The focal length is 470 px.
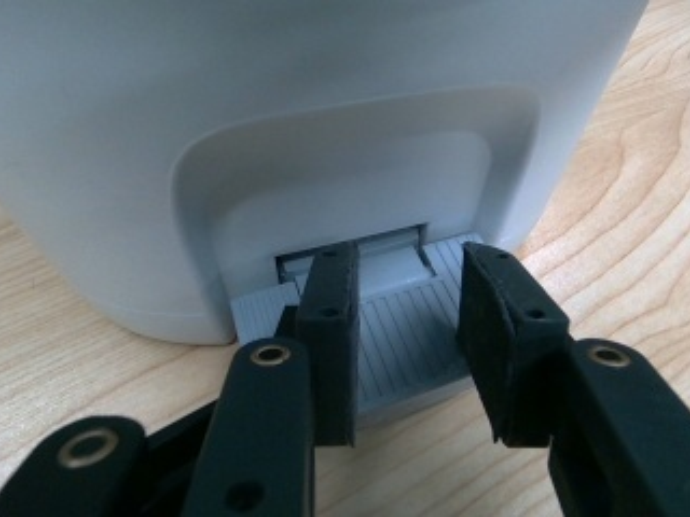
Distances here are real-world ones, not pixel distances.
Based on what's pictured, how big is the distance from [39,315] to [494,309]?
13.0 cm

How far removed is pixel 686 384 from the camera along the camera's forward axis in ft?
0.414

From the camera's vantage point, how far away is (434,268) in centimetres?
10.9

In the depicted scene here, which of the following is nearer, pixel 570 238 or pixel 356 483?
pixel 356 483

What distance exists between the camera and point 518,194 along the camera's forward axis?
0.115 meters

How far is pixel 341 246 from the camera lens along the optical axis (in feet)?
0.345

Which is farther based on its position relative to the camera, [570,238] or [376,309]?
[570,238]

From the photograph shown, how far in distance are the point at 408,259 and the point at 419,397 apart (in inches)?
1.31

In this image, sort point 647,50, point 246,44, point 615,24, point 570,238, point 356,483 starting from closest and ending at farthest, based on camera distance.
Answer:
point 246,44 → point 615,24 → point 356,483 → point 570,238 → point 647,50

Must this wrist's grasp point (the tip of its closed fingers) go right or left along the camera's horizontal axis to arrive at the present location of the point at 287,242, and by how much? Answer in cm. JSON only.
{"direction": "left", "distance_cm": 2.8}

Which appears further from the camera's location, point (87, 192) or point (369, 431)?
point (369, 431)

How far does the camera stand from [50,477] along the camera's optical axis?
0.171ft

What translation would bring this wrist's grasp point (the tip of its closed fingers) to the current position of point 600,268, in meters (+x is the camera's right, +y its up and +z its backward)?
(0.070, 0.003, -0.040)

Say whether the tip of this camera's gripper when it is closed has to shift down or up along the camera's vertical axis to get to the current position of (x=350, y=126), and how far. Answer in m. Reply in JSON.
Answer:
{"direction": "up", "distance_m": 0.029}

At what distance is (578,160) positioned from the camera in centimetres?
18.8

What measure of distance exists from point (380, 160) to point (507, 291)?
36 millimetres

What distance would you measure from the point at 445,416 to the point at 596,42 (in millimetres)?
92

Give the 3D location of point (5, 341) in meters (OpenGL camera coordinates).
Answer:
(-0.095, -0.023, -0.134)

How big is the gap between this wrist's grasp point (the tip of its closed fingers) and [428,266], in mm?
7

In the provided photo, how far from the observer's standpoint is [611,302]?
5.65 inches

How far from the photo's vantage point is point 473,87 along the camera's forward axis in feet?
0.261

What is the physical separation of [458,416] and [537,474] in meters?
0.023

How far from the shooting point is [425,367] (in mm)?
95

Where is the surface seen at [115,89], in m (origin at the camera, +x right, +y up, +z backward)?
(-0.032, 0.023, -0.065)

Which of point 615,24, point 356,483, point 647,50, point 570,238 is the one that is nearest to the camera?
point 615,24

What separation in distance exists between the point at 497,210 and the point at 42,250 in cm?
11.1

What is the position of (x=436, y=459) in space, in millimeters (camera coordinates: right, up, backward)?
(23, -50, -114)
